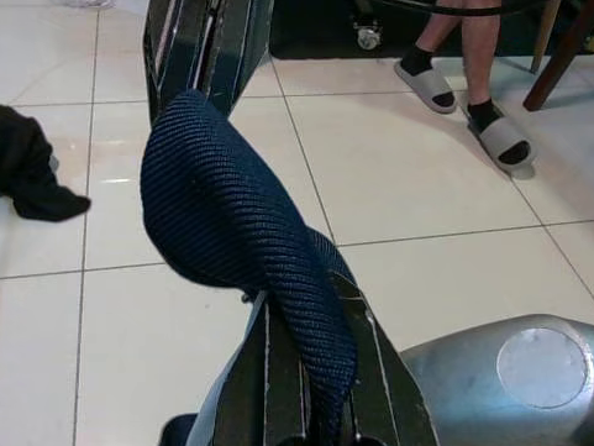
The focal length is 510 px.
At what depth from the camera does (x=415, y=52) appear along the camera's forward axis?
1590 mm

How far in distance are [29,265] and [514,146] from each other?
4.109ft

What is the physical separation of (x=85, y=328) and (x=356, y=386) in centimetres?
101.1

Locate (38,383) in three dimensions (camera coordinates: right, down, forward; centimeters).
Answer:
(-46.9, 29.1, 89.1)

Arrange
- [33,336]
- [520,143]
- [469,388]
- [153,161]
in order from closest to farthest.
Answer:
1. [153,161]
2. [469,388]
3. [33,336]
4. [520,143]

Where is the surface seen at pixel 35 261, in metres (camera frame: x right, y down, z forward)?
(-0.561, 0.082, 1.038)

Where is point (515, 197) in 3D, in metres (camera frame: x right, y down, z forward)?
(0.594, -0.073, 1.384)

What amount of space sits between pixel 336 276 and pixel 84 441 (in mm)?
922

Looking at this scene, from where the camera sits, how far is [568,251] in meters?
1.28

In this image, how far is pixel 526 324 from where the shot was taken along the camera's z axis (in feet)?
1.05

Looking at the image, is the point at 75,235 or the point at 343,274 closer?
the point at 343,274

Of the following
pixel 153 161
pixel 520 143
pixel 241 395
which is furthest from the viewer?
pixel 520 143

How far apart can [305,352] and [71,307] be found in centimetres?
103.7

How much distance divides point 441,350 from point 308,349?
0.29 metres

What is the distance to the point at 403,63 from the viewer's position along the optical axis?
1621 millimetres

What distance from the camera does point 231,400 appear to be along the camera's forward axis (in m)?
0.07

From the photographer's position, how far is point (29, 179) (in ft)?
3.66

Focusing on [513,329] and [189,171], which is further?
[513,329]

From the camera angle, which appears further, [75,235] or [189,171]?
[75,235]

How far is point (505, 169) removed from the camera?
4.683 feet

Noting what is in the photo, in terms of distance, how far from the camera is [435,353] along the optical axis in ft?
1.13

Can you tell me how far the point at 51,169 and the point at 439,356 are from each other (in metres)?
1.13

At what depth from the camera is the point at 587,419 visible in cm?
29.4
